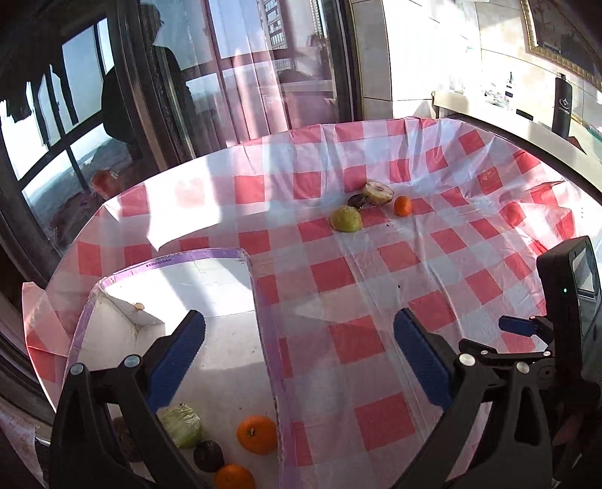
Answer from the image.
How far does the point at <304, 286> lie from the point of view of this shot? Tell me briefly.

Approximately 0.339 m.

Compare the point at <354, 165> with the point at <374, 254>: which one is closer to the camera? Answer in a sentence.

Pretty sure it's the point at <374, 254>.

Please report the distance between the lens and the point at <225, 126>. Answer in a sentence.

It's 0.569 m away.

